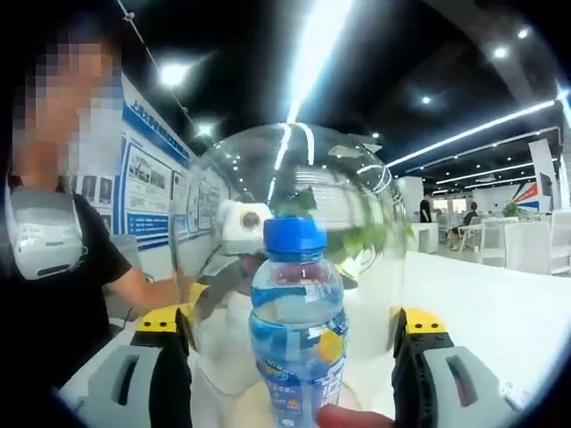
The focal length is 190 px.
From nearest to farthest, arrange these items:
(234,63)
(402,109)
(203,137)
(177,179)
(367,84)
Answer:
1. (234,63)
2. (367,84)
3. (402,109)
4. (177,179)
5. (203,137)

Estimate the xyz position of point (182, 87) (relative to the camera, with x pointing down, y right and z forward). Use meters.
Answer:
(-1.846, -1.554, 1.826)

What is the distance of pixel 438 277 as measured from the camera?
0.492m

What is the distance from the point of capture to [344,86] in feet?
6.931

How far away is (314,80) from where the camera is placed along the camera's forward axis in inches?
80.44

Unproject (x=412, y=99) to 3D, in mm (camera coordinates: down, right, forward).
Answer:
(-1846, 1834, 2036)

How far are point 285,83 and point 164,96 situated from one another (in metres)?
1.727

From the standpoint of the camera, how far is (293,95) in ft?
7.728

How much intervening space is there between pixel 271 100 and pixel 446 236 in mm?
4961

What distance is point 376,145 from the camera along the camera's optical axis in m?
3.441

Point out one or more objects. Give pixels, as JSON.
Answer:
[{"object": "Mizone bottle", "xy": [298, 331]}, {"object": "white table", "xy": [500, 312]}, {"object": "dark shirt", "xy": [54, 303]}, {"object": "clear glass dome cover", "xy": [357, 196]}]

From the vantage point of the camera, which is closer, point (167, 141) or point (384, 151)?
point (167, 141)

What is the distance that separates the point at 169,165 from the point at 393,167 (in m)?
5.296

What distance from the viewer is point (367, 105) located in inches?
96.83

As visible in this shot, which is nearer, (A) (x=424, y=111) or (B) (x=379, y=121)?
(A) (x=424, y=111)

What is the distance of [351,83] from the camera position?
6.619ft

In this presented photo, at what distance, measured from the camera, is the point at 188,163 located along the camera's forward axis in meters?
3.261

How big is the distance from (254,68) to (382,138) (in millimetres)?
2823
